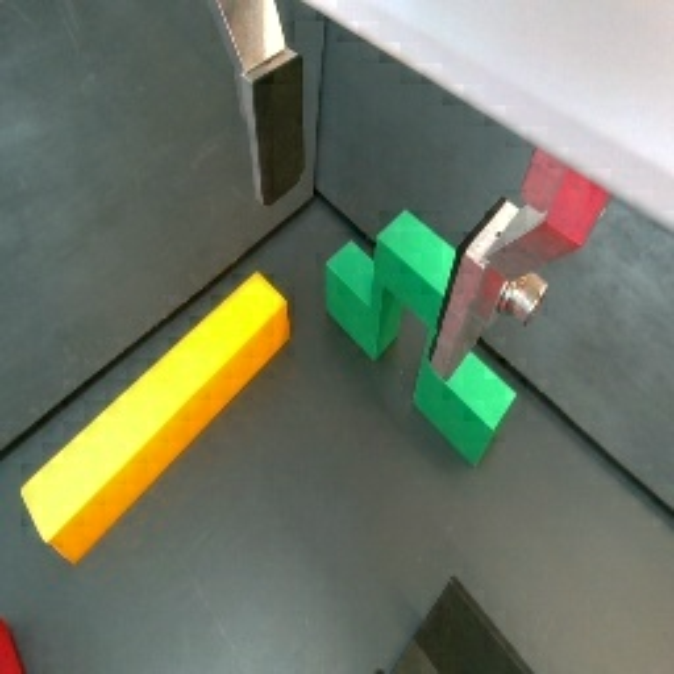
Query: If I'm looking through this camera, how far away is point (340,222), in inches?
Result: Approx. 16.9 inches
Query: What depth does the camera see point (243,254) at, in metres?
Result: Approx. 0.406 metres
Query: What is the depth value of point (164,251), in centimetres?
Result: Approx. 35.6 centimetres
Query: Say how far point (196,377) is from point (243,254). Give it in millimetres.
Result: Approx. 137 millimetres
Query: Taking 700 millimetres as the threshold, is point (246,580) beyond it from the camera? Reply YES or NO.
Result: NO
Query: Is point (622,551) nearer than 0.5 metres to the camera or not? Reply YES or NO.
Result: YES
